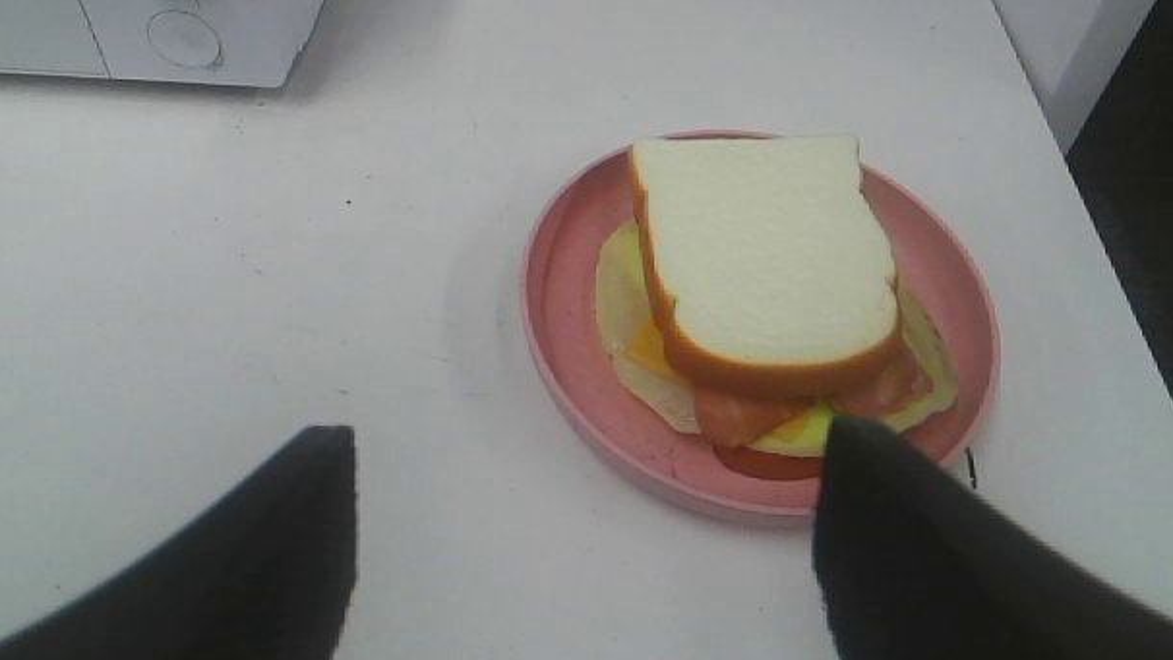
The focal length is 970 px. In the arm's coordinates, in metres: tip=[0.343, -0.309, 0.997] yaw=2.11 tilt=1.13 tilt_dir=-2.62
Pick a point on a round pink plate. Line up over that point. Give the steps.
Round pink plate: at (558, 314)
Going straight down, the gripper lands: below the image
Gap right in the image ≈ 0.004 m
Gap up in the image ≈ 0.213 m
Image right, in the arm's axes = (cos(yaw), sin(yaw)) = (cos(2.11), sin(2.11)) = (-0.513, 0.858)
Image up, in the arm's axes = (-sin(yaw), cos(yaw)) = (-0.858, -0.513)
Move = gap right · image right + gap up · image up = 0.004 · (-0.513, 0.858) + 0.213 · (-0.858, -0.513) = (-0.185, -0.106) m
Goal = tip + move = (0.343, -0.309) + (-0.185, -0.106) = (0.158, -0.415) m
Distance to move = √((-0.185)² + (-0.106)²) = 0.213 m
Lined up before moving (within 0.02 m)? 0.213 ≥ 0.02, so no
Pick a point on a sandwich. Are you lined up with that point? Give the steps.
Sandwich: at (765, 277)
Going straight down, the gripper lands: below the image
Gap right in the image ≈ 0.085 m
Gap up in the image ≈ 0.194 m
Image right, in the arm's axes = (cos(yaw), sin(yaw)) = (cos(2.11), sin(2.11)) = (-0.513, 0.858)
Image up, in the arm's axes = (-sin(yaw), cos(yaw)) = (-0.858, -0.513)
Move = gap right · image right + gap up · image up = 0.085 · (-0.513, 0.858) + 0.194 · (-0.858, -0.513) = (-0.210, -0.027) m
Goal = tip + move = (0.343, -0.309) + (-0.210, -0.027) = (0.133, -0.336) m
Distance to move = √((-0.210)² + (-0.027)²) = 0.212 m
Lined up (within 0.02 m)? 0.212 ≥ 0.02, so no
